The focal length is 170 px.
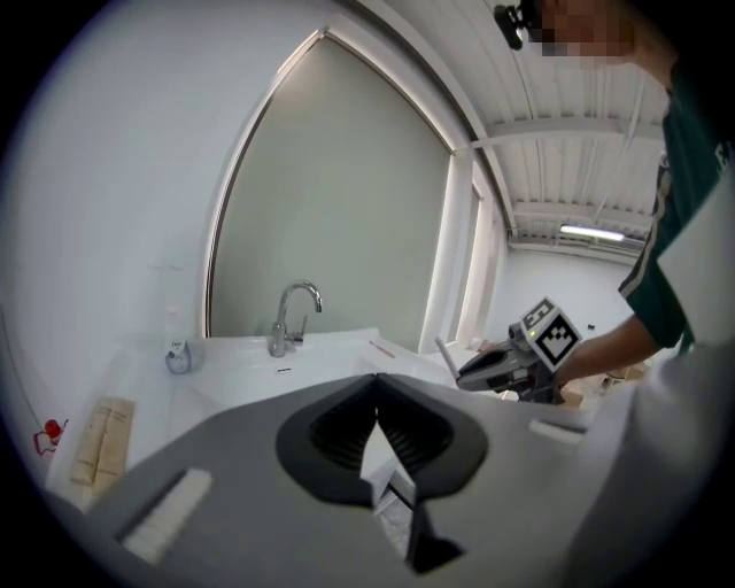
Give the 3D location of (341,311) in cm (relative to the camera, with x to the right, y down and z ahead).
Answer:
(-15.2, 10.5, 89.3)

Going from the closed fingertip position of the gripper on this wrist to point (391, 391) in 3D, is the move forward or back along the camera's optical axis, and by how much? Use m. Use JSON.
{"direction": "back", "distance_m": 0.022}

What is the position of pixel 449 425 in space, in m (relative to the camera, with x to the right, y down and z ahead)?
(0.030, 0.052, 0.053)

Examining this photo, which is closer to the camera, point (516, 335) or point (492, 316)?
point (516, 335)

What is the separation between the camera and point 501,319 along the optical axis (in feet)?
10.86

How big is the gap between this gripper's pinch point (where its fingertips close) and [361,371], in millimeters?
582

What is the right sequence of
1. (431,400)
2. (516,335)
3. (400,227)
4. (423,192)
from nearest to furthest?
1. (431,400)
2. (516,335)
3. (400,227)
4. (423,192)

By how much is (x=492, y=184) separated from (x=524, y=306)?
2.72m

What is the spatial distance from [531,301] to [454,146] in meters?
3.55

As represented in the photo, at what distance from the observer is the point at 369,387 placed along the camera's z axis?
9.5 centimetres

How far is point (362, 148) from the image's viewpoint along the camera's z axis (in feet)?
2.57

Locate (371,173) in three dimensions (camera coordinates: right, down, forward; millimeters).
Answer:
(4, -662, 861)

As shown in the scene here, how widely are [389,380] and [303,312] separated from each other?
0.73 m

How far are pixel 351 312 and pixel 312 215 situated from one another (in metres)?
0.54

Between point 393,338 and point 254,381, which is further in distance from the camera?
point 393,338

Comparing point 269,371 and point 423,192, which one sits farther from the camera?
point 423,192

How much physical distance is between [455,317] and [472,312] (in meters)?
0.34

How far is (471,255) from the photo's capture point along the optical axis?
85.43 inches

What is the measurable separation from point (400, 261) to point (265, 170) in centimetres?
91.0

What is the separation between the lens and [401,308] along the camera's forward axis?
1259mm

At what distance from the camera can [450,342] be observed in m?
2.15

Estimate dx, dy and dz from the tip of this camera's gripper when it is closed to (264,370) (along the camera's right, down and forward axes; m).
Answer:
(-0.317, 0.176, 0.323)

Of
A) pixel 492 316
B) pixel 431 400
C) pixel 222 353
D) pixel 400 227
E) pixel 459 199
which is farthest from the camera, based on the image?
pixel 492 316

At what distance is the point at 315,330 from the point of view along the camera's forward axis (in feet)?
2.64

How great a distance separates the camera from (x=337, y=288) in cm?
85.1

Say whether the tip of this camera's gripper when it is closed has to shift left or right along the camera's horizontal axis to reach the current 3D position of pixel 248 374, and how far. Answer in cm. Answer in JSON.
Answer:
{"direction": "left", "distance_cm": 34.9}

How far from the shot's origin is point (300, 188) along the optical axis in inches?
24.99
